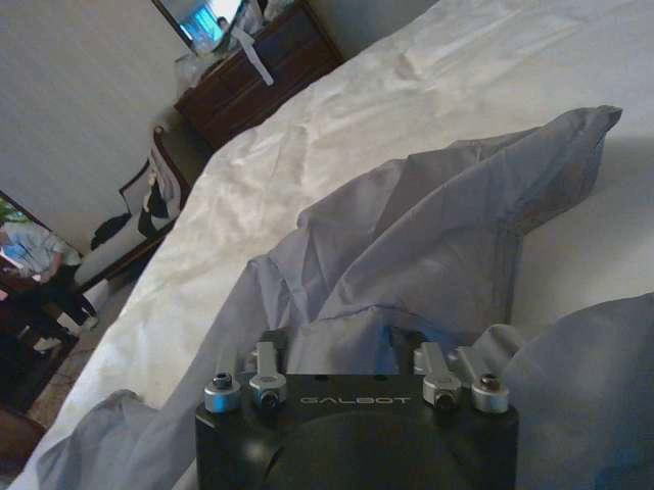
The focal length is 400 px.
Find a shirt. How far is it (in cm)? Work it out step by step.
Pixel: (35, 245)
Opposite edges: (36, 224), (46, 269)
Span in pixels = √((46 - 36)² + (269 - 224)²) = 46 px
True span ≈ 39.4 cm
Depth = focal length × true span / span in pixels = 400 × 39.4 / 46 = 342.6 cm
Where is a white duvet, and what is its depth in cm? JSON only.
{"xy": [480, 68], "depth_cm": 59.9}
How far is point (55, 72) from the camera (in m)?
3.19
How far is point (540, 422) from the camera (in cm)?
16.1
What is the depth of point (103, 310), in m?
3.49
